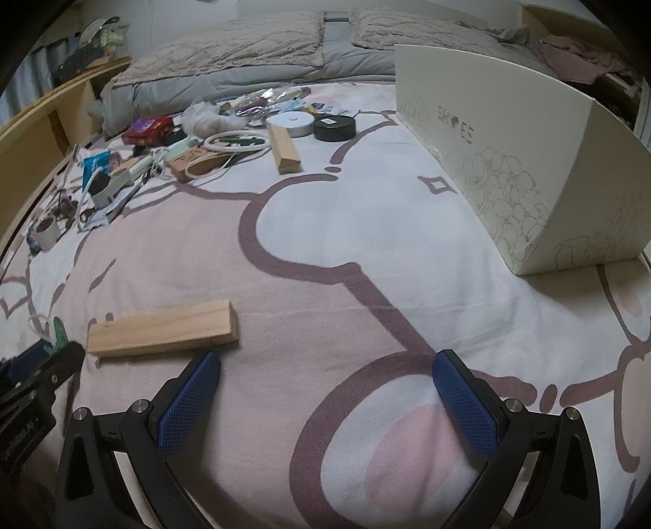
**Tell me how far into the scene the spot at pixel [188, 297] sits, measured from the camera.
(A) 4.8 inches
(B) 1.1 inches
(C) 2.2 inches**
(A)

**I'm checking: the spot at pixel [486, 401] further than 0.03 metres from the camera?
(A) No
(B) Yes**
(B)

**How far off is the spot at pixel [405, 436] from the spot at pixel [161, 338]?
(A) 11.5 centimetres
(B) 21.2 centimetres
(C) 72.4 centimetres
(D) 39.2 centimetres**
(A)

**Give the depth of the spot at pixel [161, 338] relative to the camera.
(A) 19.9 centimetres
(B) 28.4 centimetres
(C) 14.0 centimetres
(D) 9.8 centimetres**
(D)

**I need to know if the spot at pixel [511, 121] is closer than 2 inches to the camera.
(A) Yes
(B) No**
(B)

